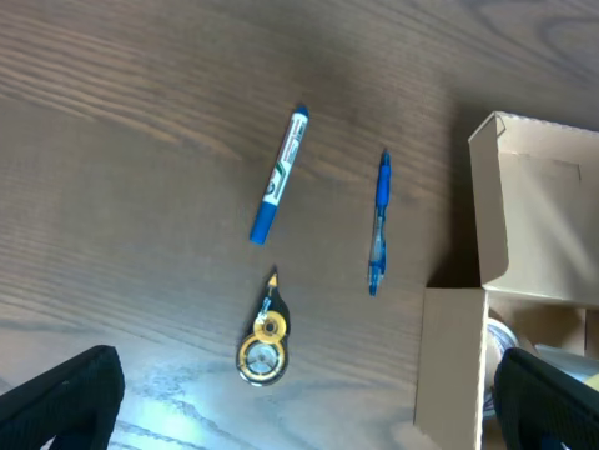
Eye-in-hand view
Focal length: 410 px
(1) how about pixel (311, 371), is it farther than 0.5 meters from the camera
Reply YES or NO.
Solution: NO.
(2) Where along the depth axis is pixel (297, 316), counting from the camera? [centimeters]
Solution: About 38.0 centimeters.
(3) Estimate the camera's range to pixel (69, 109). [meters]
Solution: The depth is 0.372 meters.
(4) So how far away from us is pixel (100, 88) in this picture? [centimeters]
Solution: 37.9 centimeters, roughly.
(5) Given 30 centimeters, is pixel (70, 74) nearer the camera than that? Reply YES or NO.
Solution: NO.
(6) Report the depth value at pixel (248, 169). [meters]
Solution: Depth: 0.391 meters.
